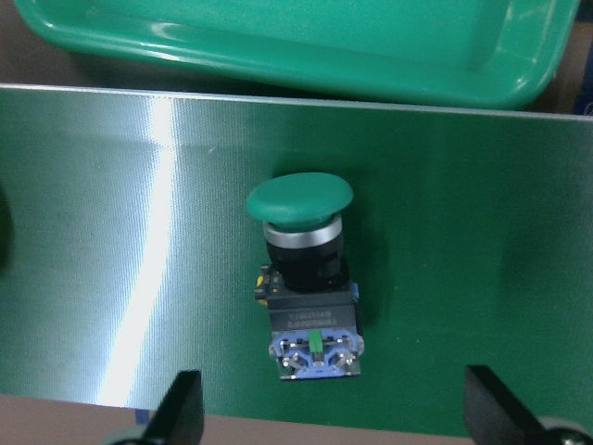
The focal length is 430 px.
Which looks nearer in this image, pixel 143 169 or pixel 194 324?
pixel 143 169

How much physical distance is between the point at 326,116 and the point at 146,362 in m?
0.140

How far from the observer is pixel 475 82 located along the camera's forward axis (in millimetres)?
199

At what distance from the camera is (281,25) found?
0.213 m

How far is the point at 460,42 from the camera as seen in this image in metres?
0.208

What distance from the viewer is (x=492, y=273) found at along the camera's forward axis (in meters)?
0.177

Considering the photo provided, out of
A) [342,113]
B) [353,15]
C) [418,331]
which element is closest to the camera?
[342,113]

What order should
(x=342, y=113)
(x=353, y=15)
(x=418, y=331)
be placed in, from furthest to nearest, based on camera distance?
(x=353, y=15), (x=418, y=331), (x=342, y=113)

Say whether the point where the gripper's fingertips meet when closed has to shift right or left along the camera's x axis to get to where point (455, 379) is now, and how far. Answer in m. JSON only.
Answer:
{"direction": "right", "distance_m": 0.059}

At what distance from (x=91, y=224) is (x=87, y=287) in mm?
31

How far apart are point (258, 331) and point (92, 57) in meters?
0.167

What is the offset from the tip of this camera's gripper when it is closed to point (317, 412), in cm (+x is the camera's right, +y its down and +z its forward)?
(-0.3, 3.2, 4.5)

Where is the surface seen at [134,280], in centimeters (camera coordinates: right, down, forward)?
(-7.2, 2.6, 19.0)

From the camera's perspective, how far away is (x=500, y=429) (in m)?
0.119

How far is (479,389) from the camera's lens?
0.132 metres

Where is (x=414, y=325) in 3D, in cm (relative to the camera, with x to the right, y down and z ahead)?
(5.0, 4.5, 18.7)

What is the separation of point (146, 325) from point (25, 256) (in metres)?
0.061

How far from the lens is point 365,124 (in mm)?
162

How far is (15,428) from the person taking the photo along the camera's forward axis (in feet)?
1.050

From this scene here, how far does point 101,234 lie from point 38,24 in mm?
105

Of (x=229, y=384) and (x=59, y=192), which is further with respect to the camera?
(x=229, y=384)

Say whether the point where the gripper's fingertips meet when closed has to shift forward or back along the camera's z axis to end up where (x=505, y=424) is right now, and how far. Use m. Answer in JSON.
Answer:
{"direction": "back", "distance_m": 0.045}

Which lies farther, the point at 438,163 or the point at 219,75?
the point at 219,75

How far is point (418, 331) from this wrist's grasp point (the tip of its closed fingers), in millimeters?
50

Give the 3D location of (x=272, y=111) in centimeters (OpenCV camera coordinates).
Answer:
(-1.0, -4.2, 16.4)

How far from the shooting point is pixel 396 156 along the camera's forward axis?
0.165 m

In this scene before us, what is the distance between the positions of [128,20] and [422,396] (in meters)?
0.229
